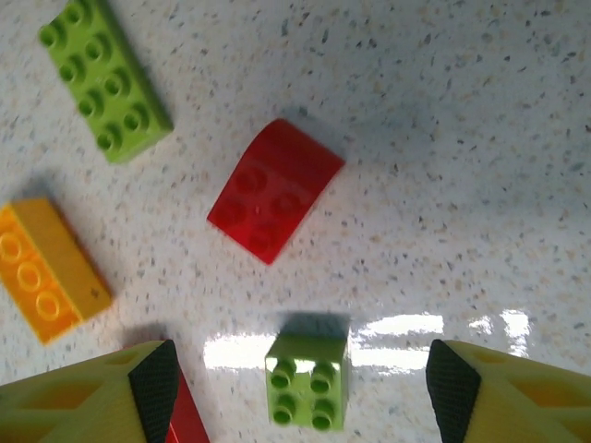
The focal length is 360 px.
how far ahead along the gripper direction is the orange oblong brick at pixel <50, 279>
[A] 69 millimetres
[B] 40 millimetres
A
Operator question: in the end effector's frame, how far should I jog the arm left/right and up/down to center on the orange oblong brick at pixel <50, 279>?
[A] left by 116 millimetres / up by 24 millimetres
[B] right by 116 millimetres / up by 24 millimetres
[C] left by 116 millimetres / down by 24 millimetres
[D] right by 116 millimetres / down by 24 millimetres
C
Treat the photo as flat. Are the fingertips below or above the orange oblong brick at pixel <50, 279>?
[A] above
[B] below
B
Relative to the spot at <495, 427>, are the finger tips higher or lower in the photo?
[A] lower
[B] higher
B
